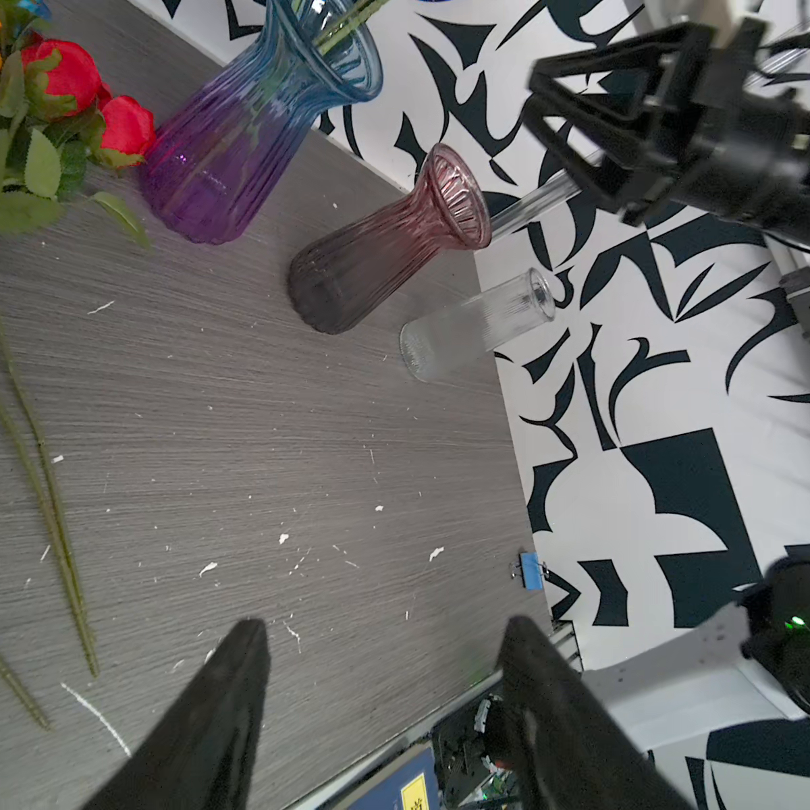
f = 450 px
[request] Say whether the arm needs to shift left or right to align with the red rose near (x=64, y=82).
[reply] left
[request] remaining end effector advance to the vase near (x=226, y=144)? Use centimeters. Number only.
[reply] 34.3
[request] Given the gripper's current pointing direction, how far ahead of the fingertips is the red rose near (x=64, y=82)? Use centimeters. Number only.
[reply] 33.9
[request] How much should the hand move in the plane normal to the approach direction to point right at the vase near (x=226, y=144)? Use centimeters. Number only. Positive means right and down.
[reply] (-12.0, -8.9)
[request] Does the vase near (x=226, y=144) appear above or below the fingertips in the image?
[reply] above
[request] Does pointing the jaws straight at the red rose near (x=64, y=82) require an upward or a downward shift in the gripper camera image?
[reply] up
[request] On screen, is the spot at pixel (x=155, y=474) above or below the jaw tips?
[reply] above
